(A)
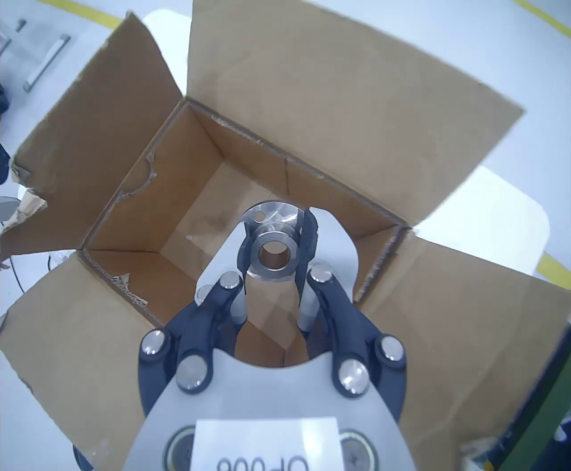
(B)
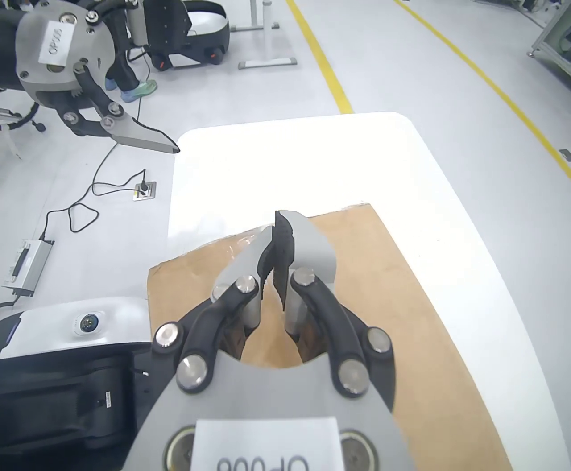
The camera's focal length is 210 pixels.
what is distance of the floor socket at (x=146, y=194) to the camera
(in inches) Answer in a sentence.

The distance between the lens and the floor socket at (x=146, y=194) is 47.1 in.

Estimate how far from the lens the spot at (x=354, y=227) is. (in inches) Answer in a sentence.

The estimated depth of the spot at (x=354, y=227) from the camera is 8.5 in.

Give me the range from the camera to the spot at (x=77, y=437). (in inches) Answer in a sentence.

The range from the camera to the spot at (x=77, y=437) is 19.9 in.

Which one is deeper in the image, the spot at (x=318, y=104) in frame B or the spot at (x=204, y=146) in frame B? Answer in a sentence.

In terms of distance to the camera, between the spot at (x=204, y=146) in frame B and the spot at (x=318, y=104) in frame B the larger belongs to the spot at (x=318, y=104) in frame B.

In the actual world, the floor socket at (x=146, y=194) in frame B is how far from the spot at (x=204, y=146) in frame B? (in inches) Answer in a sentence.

The real-world distance between the floor socket at (x=146, y=194) in frame B and the spot at (x=204, y=146) in frame B is approximately 35.2 in.

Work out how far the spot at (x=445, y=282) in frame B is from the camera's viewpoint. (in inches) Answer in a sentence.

The spot at (x=445, y=282) in frame B appears at a camera distance of 13.7 in.

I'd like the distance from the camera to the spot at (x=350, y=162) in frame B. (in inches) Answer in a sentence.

The distance from the camera to the spot at (x=350, y=162) in frame B comes out to 18.4 in.

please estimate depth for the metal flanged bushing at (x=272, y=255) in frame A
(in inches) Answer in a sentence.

The metal flanged bushing at (x=272, y=255) in frame A sits 5.3 in from the camera.

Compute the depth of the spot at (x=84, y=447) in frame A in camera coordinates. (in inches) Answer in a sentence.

The camera sees the spot at (x=84, y=447) in frame A at a depth of 7.2 in.

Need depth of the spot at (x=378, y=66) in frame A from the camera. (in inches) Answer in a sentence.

The spot at (x=378, y=66) in frame A sits 6.0 in from the camera.

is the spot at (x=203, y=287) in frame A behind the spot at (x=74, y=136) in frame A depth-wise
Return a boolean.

false

